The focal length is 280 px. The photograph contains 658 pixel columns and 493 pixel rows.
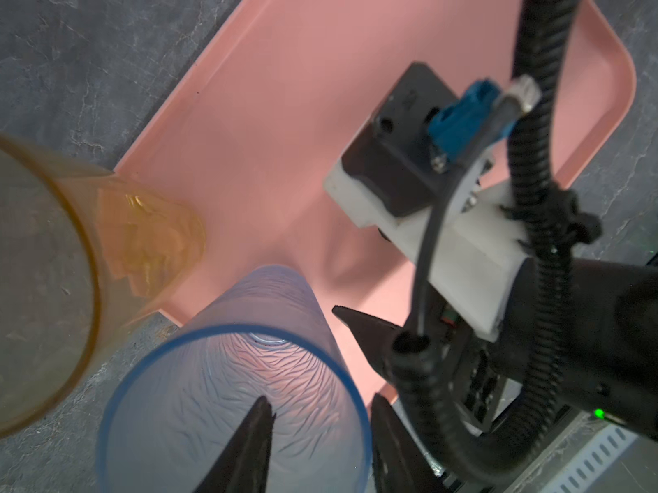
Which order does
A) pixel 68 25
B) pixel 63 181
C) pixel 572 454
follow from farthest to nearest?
pixel 572 454
pixel 68 25
pixel 63 181

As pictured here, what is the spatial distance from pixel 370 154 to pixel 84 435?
296 millimetres

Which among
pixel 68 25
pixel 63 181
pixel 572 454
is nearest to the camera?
pixel 63 181

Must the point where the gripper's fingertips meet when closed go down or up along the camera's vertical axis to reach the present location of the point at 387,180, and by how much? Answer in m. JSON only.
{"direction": "up", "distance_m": 0.072}

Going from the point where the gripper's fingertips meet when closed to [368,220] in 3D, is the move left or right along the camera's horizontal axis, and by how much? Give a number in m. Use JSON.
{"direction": "right", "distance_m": 0.019}

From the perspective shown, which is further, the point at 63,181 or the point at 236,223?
the point at 236,223

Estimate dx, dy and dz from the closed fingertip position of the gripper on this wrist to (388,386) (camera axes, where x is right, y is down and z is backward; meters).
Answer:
(0.055, 0.062, -0.147)

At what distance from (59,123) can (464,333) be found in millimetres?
280

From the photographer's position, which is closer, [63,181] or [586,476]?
[63,181]

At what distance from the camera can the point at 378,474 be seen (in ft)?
0.271

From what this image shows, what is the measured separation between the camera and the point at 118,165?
186 mm

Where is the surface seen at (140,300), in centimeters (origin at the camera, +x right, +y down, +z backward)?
(-6.9, 1.9, -9.9)

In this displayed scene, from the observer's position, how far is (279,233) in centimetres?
21.6

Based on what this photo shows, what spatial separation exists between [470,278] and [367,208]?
0.160 feet

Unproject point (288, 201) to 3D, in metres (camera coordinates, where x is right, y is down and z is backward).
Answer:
(-0.032, -0.032, -0.214)

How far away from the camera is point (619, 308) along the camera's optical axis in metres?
0.093

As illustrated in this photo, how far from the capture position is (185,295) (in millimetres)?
210

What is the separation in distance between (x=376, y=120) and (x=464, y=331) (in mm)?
88

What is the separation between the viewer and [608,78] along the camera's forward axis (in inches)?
9.54

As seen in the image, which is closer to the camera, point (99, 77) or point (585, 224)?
point (585, 224)

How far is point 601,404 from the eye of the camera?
3.82 inches

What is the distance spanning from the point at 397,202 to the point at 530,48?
0.047m

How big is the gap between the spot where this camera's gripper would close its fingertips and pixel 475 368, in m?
0.075

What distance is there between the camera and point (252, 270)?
21.5 centimetres

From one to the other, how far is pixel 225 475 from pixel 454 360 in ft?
0.296

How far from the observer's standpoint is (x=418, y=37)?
0.707ft

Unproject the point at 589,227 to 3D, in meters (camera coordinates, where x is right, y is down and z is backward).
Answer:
(0.079, -0.005, -0.086)
